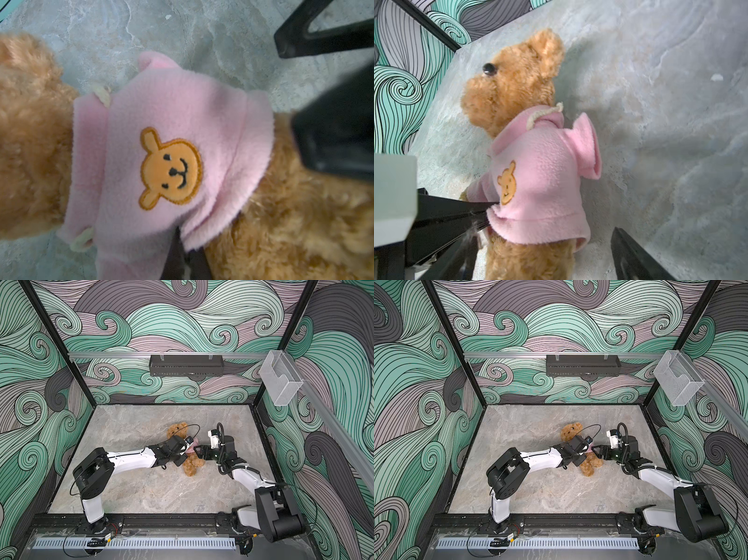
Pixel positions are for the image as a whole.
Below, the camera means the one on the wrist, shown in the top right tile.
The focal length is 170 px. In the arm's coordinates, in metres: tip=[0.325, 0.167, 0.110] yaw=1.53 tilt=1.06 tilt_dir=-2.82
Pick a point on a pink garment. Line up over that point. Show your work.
Pink garment: pixel (538, 182)
Going straight down, the gripper lands at: (557, 237)
Error right in the image ≈ -0.009 m
Error up in the image ≈ 0.034 m
Image right, in the arm's axes = (cos(yaw), sin(yaw)) = (cos(1.53), sin(1.53)) = (0.041, 0.999)
Image up, in the arm's axes = (-sin(yaw), cos(yaw)) = (-0.999, 0.041)
Move = error right × image right + error up × image up = -0.009 × (0.041, 0.999) + 0.034 × (-0.999, 0.041) = (-0.034, -0.008) m
New position = tip + move = (0.325, 0.167) + (-0.034, -0.008) = (0.291, 0.159) m
Distance to move = √((-0.034)² + (-0.008)²) = 0.035 m
Lined up before moving (within 0.02 m)? 0.035 ≥ 0.02, so no
